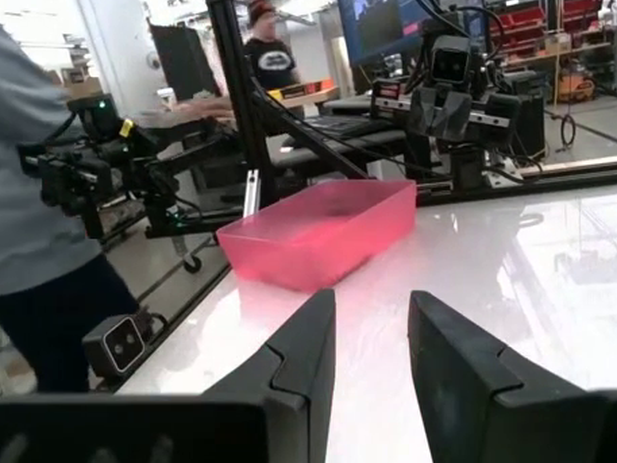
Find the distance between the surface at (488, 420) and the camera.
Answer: Roughly 63 mm.
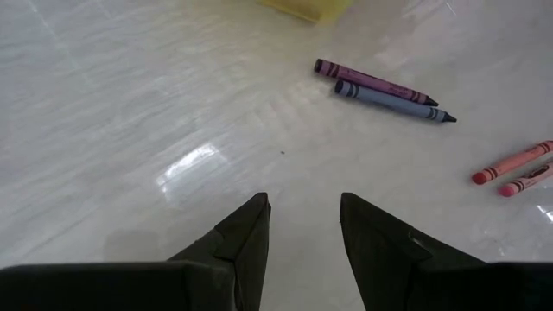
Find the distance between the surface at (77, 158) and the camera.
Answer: Roughly 136 mm.
